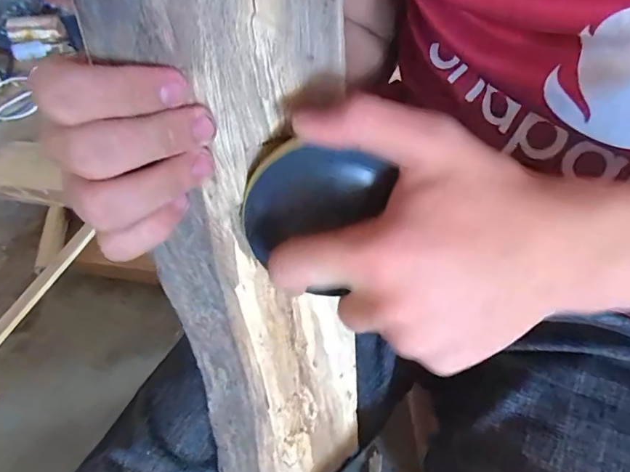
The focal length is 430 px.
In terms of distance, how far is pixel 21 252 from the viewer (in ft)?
2.236

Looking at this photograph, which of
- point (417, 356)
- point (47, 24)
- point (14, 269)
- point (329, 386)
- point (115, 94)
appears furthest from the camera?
point (47, 24)

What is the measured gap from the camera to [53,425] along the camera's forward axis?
0.507 m

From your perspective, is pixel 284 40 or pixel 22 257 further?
pixel 22 257

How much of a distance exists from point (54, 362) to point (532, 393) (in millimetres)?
542

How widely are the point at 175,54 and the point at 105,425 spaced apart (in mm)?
511

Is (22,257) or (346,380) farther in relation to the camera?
(22,257)

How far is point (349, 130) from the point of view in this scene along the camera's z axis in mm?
170

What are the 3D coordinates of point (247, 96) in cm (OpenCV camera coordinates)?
(-3.0, -6.1, 18.8)

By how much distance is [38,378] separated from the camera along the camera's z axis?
0.527 metres

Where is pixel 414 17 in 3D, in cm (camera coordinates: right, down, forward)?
(7.1, -15.8, 31.6)

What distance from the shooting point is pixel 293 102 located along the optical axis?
204 mm

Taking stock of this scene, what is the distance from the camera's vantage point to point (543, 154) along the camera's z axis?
0.814 feet

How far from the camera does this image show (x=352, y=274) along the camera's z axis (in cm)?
16.7

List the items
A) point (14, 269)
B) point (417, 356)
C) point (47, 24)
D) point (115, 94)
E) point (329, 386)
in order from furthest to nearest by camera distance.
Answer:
point (47, 24), point (14, 269), point (329, 386), point (417, 356), point (115, 94)

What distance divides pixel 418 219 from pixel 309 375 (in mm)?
150

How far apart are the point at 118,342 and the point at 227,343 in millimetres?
414

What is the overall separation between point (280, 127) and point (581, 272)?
14.0cm

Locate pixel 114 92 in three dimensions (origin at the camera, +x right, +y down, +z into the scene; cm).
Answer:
(-6.9, -4.9, 14.5)

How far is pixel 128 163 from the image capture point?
15.1 centimetres

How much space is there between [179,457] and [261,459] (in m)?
0.069

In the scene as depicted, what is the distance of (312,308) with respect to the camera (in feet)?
0.834

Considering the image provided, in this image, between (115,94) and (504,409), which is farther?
(504,409)
